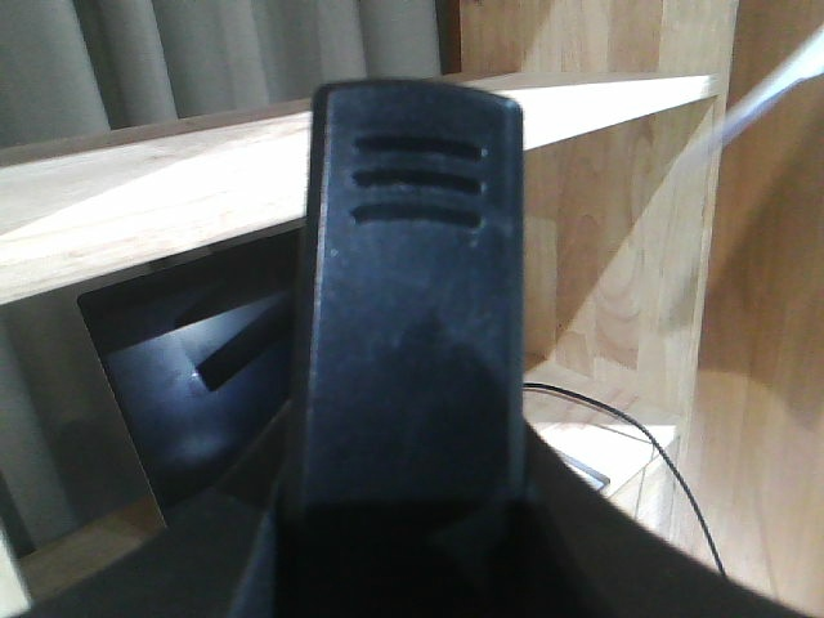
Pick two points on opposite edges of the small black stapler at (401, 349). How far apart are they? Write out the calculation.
Real size ≈ 3.1 cm
Edge pixels: (298, 347), (521, 352)
Size in the image = √((521 − 298)² + (352 − 347)²) = 223 px
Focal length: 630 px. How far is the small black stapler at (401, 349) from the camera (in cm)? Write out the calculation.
Distance from the camera = focal length × real size / size in the image = 630 × 3.1 / 223 = 8.8 cm
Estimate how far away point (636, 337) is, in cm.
67.0
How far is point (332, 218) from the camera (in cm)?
8.7
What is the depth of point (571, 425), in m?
0.661
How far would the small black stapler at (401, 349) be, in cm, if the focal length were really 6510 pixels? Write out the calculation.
Distance from the camera = focal length × real size / size in the image = 6510 × 3.1 / 223 = 90.5 cm
